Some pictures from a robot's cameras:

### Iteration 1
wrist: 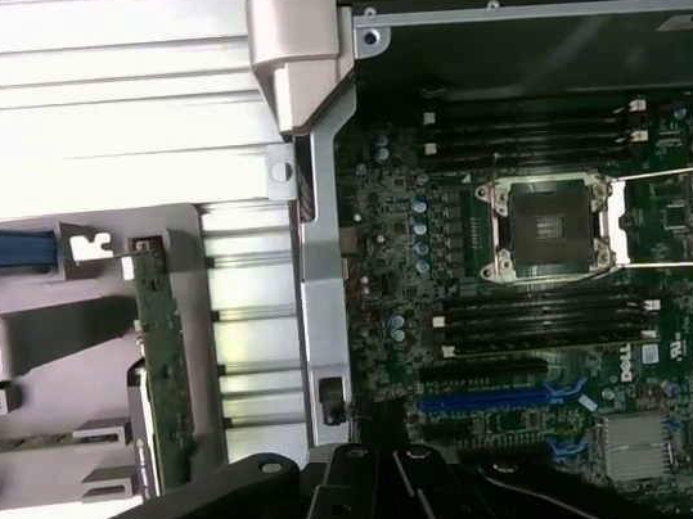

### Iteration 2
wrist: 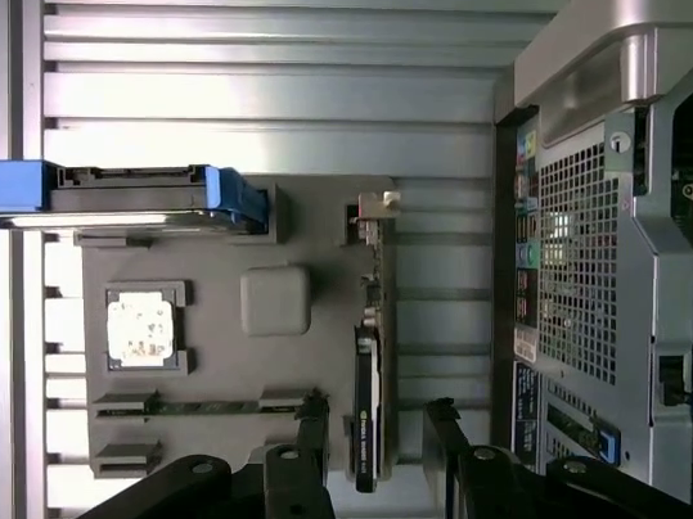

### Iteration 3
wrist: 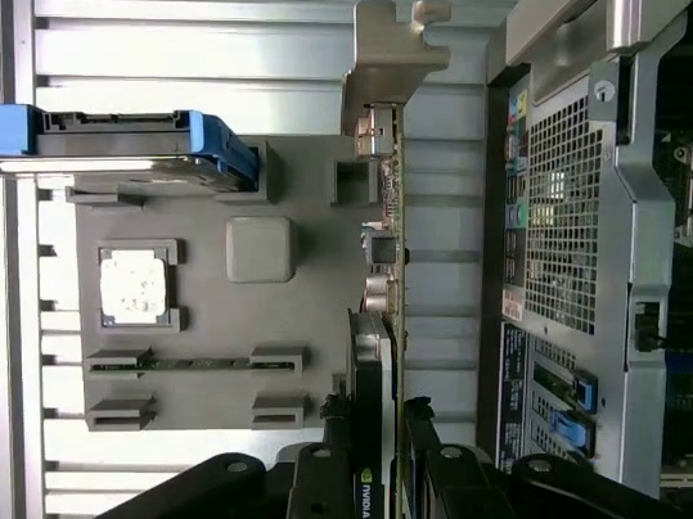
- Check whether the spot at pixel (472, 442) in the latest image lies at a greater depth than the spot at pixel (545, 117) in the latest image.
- yes

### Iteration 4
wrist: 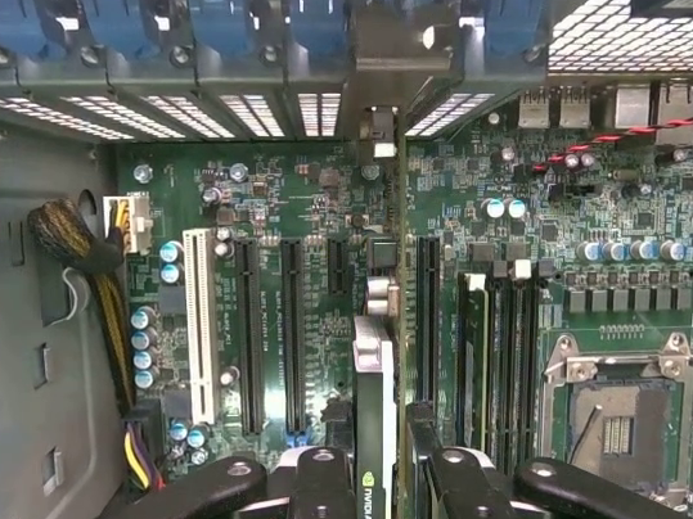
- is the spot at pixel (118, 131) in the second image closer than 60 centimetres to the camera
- yes
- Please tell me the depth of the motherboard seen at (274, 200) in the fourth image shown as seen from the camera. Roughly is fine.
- roughly 23 centimetres
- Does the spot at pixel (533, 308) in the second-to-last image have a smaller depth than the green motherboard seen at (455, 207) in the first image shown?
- yes
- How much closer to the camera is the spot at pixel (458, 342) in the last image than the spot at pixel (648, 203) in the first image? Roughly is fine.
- 12 centimetres
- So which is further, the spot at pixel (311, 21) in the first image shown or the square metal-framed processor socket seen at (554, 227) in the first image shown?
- the square metal-framed processor socket seen at (554, 227) in the first image shown
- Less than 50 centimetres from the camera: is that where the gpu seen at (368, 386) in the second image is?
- yes
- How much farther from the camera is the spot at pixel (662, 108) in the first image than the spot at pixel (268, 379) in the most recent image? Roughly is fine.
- 11 centimetres
